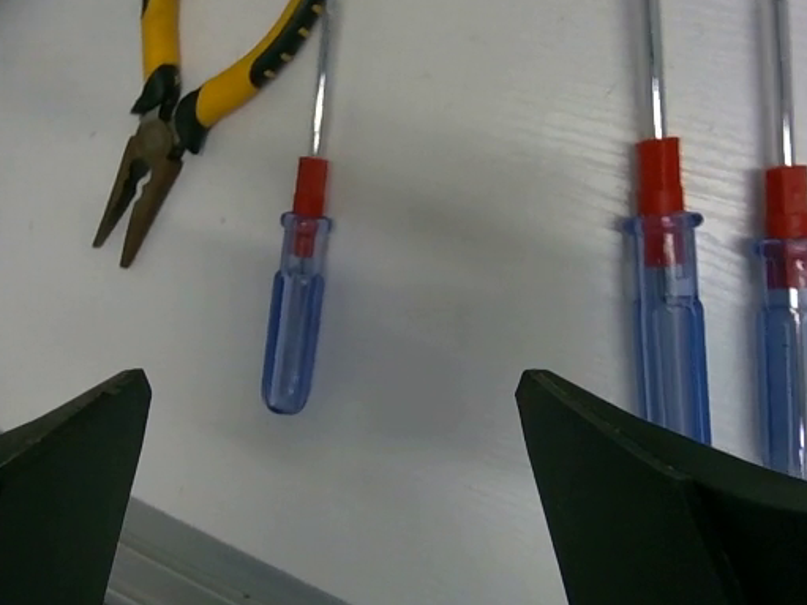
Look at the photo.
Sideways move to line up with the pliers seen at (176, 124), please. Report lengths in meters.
0.063 meters to the left
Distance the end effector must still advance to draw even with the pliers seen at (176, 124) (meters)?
roughly 0.137 meters
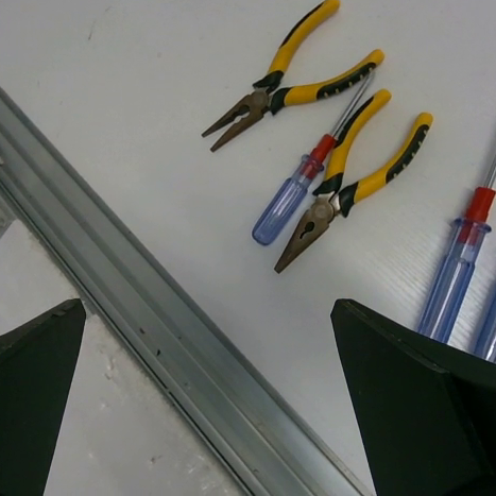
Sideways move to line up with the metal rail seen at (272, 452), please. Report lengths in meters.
0.050 meters to the right
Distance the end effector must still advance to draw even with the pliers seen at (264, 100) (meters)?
roughly 0.250 meters
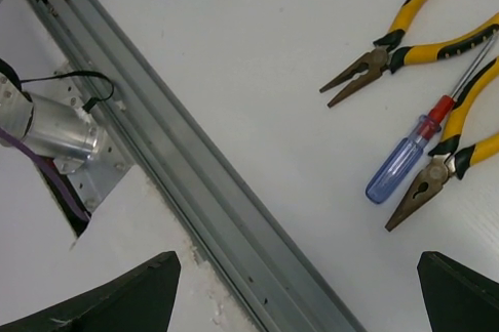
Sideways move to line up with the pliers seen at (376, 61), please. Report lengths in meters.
0.068 meters to the right
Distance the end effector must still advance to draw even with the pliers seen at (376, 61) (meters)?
roughly 0.240 meters
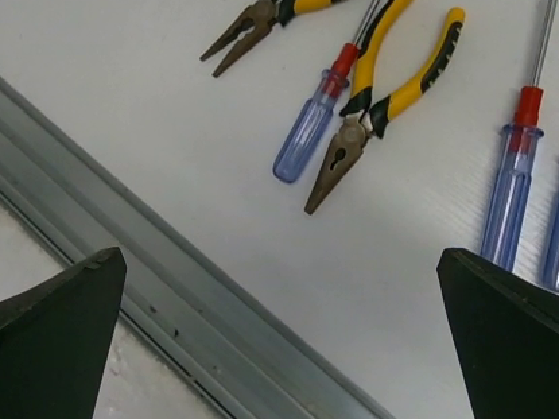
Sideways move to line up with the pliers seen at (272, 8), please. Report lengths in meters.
0.006 meters to the left
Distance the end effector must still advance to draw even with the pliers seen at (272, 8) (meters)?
roughly 0.261 meters
